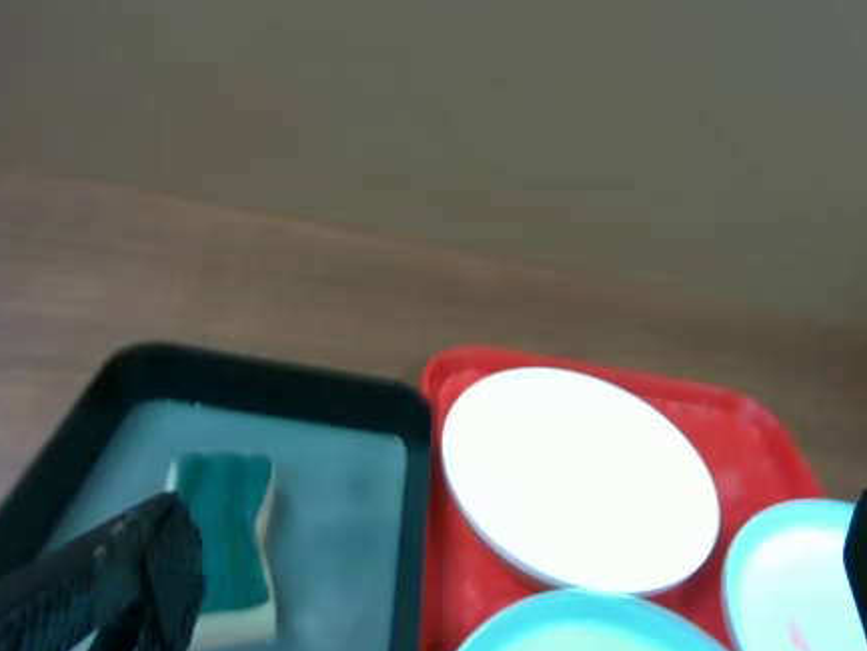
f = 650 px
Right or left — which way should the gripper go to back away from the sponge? Right.
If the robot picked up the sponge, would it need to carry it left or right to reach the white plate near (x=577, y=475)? Right.
